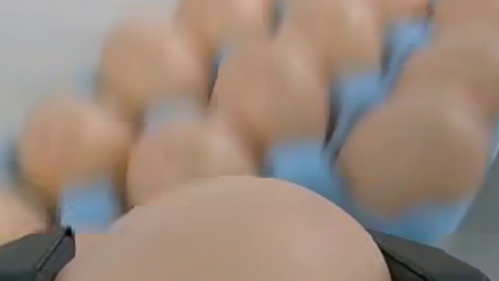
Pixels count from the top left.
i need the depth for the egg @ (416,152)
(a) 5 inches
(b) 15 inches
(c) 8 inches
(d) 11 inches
c
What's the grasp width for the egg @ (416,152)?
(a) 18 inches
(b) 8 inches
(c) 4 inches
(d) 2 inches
d
